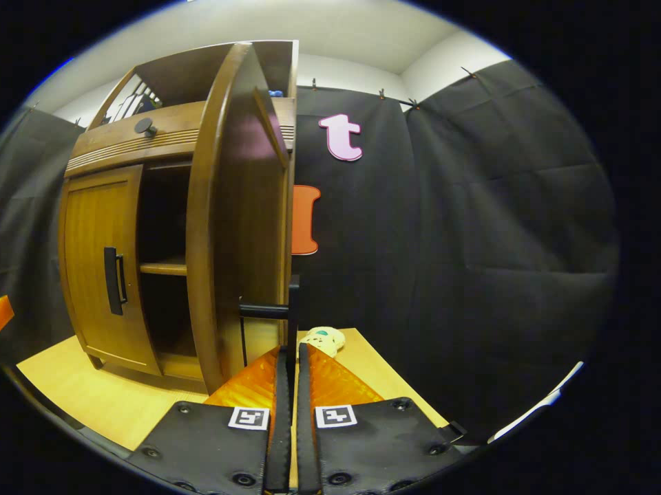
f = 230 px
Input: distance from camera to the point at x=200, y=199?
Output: approx. 102 millimeters
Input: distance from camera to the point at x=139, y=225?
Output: approx. 314 millimeters
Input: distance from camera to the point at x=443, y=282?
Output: approx. 1090 millimeters
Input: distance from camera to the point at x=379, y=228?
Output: approx. 1045 millimeters
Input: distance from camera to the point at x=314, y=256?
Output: approx. 967 millimeters
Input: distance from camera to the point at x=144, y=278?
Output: approx. 344 millimeters
